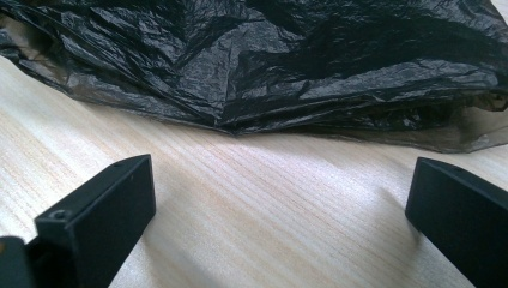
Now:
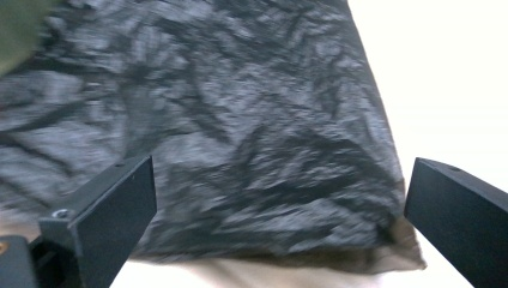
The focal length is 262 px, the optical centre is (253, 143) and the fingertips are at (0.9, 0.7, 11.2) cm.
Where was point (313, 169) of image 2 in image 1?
[401, 42]
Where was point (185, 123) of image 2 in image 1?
[251, 13]
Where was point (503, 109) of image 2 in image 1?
out of view
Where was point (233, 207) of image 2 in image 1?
[314, 77]
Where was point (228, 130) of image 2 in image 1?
[297, 22]
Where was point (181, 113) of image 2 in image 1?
[246, 4]
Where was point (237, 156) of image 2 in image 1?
[311, 43]
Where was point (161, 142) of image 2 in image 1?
[228, 29]
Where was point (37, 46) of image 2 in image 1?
out of view
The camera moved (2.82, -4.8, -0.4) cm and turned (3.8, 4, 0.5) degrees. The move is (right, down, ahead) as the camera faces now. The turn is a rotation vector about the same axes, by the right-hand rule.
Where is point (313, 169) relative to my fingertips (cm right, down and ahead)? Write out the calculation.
In image 1: (401, 42)
Lens distortion: small
Without the rotation = (401, 42) rotated by (-3.8, -4, -0.5) degrees = (374, 64)
Shift in y = 64 - 169 = -105 px
Pixels from centre = 64 - 143 = -79 px
Depth = (focal length * move down - pixels from centre * move ahead) / shift = (262 * (-4.8) - (-79) * (-0.4)) / (-105) = (-1257.6 - 31.6) / (-105) = -1289.2 / (-105) = 12.3 cm
Right of the camera = (x - centre x) * depth / focal length = (313 - 253) * 12.3 / 262 = 2.8 cm
Down from the camera = (y - centre y) * depth / focal length = (169 - 143) * 12.3 / 262 = 1.2 cm
From the fingertips = (right, down, depth) - fingertips = (2.8, 1.2, 12.3) - (0.9, 0.7, 11.2) = (1.9, 0.5, 1.1) cm
Is that point where the fingertips would close? maybe
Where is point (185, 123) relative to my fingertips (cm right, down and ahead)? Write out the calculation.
In image 1: (251, 13)
Lens distortion: small
Without the rotation = (251, 13) rotated by (-3.8, -4, -0.5) degrees = (232, 34)
Shift in y = 34 - 123 = -89 px
Pixels from centre = 34 - 143 = -109 px
Depth = (focal length * move down - pixels from centre * move ahead) / shift = (262 * (-4.8) - (-109) * (-0.4)) / (-89) = (-1257.6 - 43.6) / (-89) = -1301.2 / (-89) = 14.6 cm
Right of the camera = (x - centre x) * depth / focal length = (185 - 253) * 14.6 / 262 = -3.8 cm
Down from the camera = (y - centre y) * depth / focal length = (123 - 143) * 14.6 / 262 = -1.1 cm
From the fingertips = (right, down, depth) - fingertips = (-3.8, -1.1, 14.6) - (0.9, 0.7, 11.2) = (-4.7, -1.8, 3.4) cm
Is that point where the fingertips would close? no
